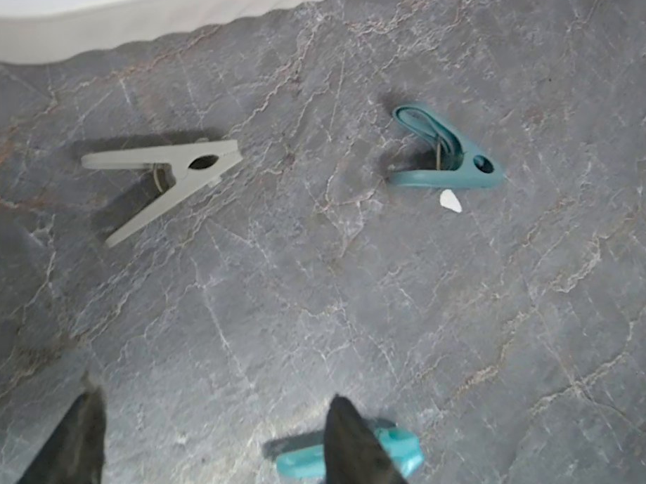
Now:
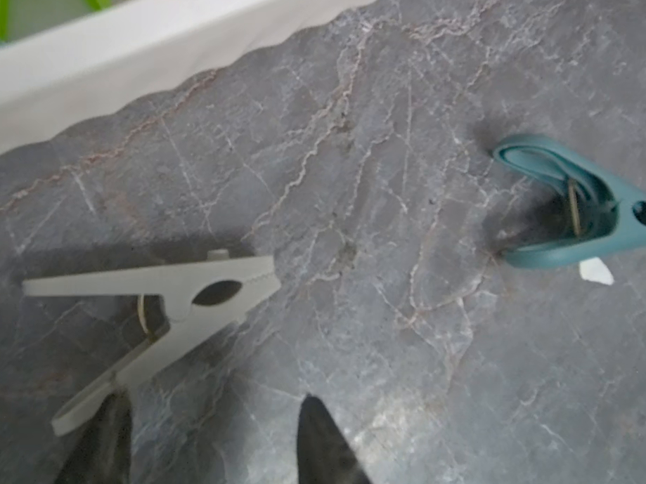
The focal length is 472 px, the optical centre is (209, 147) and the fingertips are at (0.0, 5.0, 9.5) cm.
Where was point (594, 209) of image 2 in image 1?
[451, 158]
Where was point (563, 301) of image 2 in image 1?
[426, 216]
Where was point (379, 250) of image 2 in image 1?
[310, 161]
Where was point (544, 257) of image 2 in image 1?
[410, 176]
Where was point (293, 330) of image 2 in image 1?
[248, 200]
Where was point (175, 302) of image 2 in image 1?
[177, 167]
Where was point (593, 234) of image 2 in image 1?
[445, 169]
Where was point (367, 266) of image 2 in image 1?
[300, 170]
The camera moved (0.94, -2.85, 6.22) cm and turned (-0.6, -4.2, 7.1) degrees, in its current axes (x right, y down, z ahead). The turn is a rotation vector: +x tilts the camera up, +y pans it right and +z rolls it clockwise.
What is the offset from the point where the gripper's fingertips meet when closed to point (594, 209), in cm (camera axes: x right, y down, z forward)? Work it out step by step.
In image 1: (451, 158)
Lens distortion: small
Without the rotation = (451, 158) rotated by (0.6, 4.2, -7.1) degrees = (496, 120)
Parallax in x = 496 - 594 = -98 px
Pixels from centre = 496 - 209 = 287 px
Depth = (focal length * move right - pixels from centre * move ahead) / parallax = (472 * 0.94 - 287 * 6.22) / (-98) = (443.68 - 1785.14) / (-98) = -1341.46 / (-98) = 13.7 cm
Right of the camera = (x - centre x) * depth / focal length = (594 - 209) * 13.7 / 472 = 11.2 cm
Down from the camera = (y - centre y) * depth / focal length = (209 - 147) * 13.7 / 472 = 1.8 cm
Offset = (right, down, depth) - fingertips = (11.2, 1.8, 13.7) - (0.0, 5.0, 9.5) = (11.2, -3.2, 4.2) cm
Between the fingers? no
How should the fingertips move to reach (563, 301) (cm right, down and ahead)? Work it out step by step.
In image 1: (426, 216)
Lens distortion: small
Without the rotation = (426, 216) rotated by (0.6, 4.2, -7.1) degrees = (476, 183)
Parallax in y = 183 - 301 = -118 px
Pixels from centre = 183 - 147 = 36 px
Depth = (focal length * move down - pixels from centre * move ahead) / parallax = (472 * (-2.85) - 36 * 6.22) / (-118) = (-1345.2 - 223.92) / (-118) = -1569.12 / (-118) = 13.3 cm
Right of the camera ~ 10.0 cm
Down from the camera ~ 4.1 cm
Offset = (right, down, depth) - fingertips = (10.0, 4.1, 13.3) - (0.0, 5.0, 9.5) = (10.0, -0.9, 3.8) cm
Between the fingers? no
